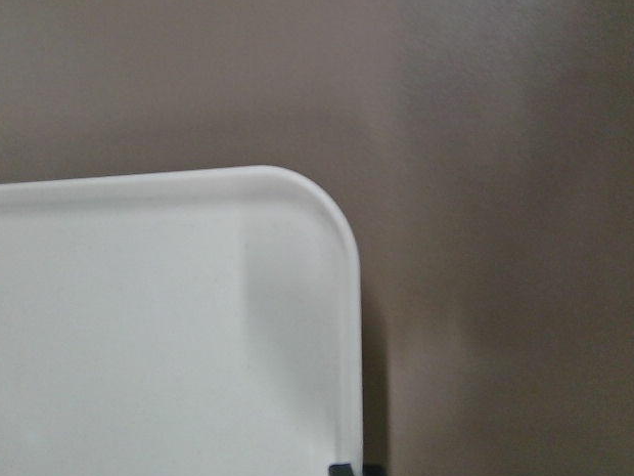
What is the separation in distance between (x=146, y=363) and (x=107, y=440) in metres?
0.041

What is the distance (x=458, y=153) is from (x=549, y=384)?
104 millimetres

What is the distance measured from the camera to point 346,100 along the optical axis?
8.87 inches

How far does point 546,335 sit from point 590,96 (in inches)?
3.88

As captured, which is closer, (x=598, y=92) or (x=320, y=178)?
(x=598, y=92)

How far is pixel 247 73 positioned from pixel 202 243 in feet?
0.302

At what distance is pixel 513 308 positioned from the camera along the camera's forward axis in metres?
0.200

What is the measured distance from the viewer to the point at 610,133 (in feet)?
0.615

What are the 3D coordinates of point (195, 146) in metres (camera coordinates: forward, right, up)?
(0.254, -0.065, 0.049)

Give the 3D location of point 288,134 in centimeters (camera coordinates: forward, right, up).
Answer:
(23.6, -1.4, 5.2)

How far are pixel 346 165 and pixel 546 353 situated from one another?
0.119m

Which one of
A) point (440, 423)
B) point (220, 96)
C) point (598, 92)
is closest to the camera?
point (598, 92)

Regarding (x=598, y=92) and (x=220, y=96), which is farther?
(x=220, y=96)

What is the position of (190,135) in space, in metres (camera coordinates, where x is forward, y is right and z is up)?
(0.255, -0.068, 0.055)

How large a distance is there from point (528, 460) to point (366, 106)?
169 millimetres

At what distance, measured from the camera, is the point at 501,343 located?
0.202m

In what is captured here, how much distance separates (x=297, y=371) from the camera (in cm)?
20.6

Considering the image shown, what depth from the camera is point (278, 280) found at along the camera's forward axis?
0.211m

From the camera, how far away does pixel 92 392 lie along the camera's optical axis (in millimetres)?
226

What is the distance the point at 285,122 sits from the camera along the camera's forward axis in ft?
0.774

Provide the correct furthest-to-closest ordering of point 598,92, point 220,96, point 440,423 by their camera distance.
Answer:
point 220,96 → point 440,423 → point 598,92

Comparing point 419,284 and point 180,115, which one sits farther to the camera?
point 180,115

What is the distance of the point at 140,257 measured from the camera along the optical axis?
8.90 inches
